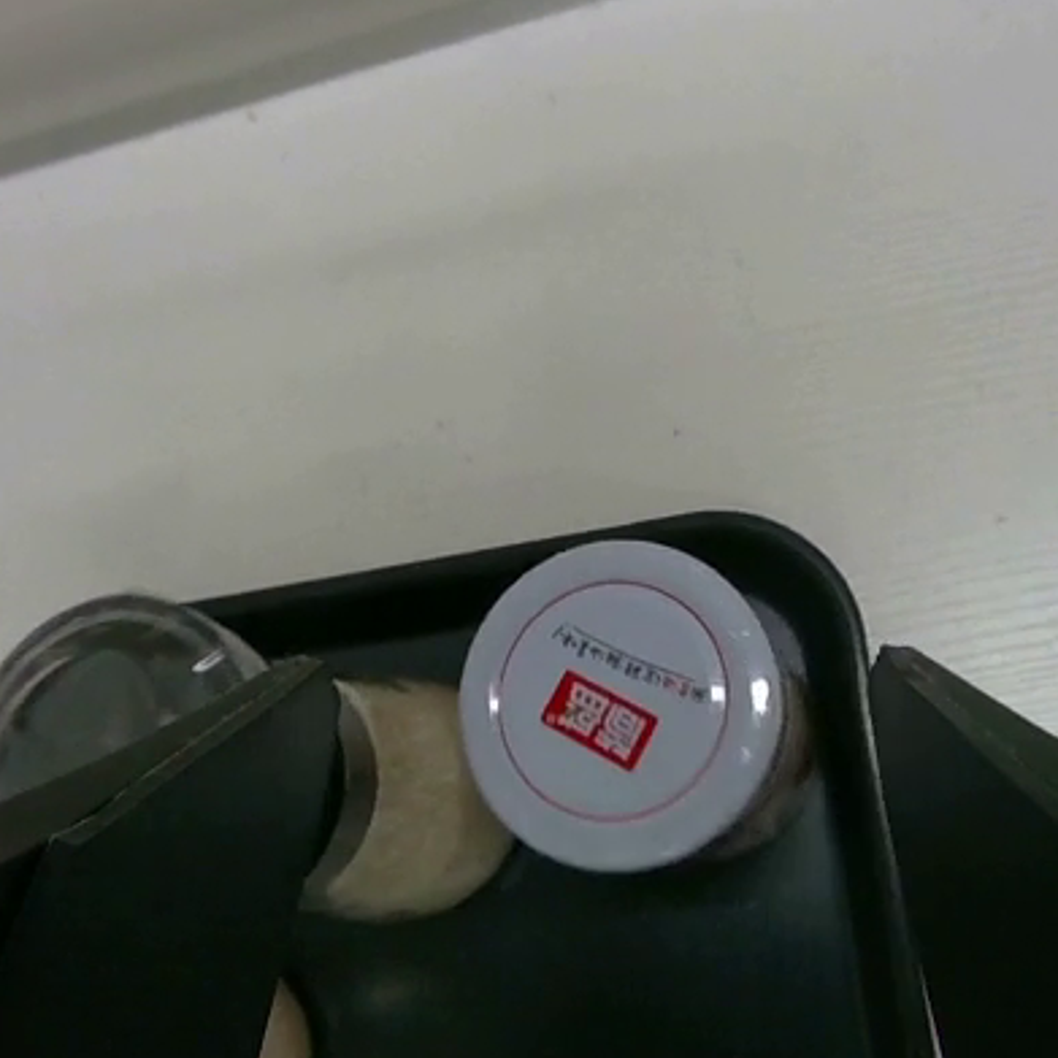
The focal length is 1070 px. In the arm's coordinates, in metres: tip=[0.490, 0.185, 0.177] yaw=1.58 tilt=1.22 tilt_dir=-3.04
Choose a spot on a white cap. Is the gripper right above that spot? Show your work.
White cap: pixel (621, 677)
Spot straight below the gripper: (679, 731)
Offset right in the picture ≈ -0.011 m
Offset up in the picture ≈ 0.010 m
Picture right, in the arm's axes = (cos(yaw), sin(yaw)) = (cos(1.58), sin(1.58)) = (-0.009, 1.000)
Picture up, in the arm's axes = (-sin(yaw), cos(yaw)) = (-1.000, -0.009)
Move = offset right * picture right + offset up * picture up = -0.011 * (-0.009, 1.000) + 0.010 * (-1.000, -0.009) = (-0.010, -0.011) m
Goal = tip + move = (0.490, 0.185) + (-0.010, -0.011) = (0.480, 0.174) m
Distance to move = sqrt((-0.010)^2 + (-0.011)^2) = 0.015 m
Lined up (within 0.02 m)? 0.015 < 0.02, so yes
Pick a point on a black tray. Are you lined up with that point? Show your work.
Black tray: pixel (699, 1018)
Spot straight below the gripper: (679, 731)
Offset right in the picture ≈ -0.020 m
Offset up in the picture ≈ -0.057 m
Picture right, in the arm's axes = (cos(yaw), sin(yaw)) = (cos(1.58), sin(1.58)) = (-0.009, 1.000)
Picture up, in the arm's axes = (-sin(yaw), cos(yaw)) = (-1.000, -0.009)
Move = offset right * picture right + offset up * picture up = -0.020 * (-0.009, 1.000) + (-0.057) * (-1.000, -0.009) = (0.057, -0.019) m
Goal = tip + move = (0.490, 0.185) + (0.057, -0.019) = (0.547, 0.166) m
Distance to move = sqrt(0.057^2 + (-0.019)^2) = 0.060 m
Lined up (within 0.02 m)? 0.060 >= 0.02, so no
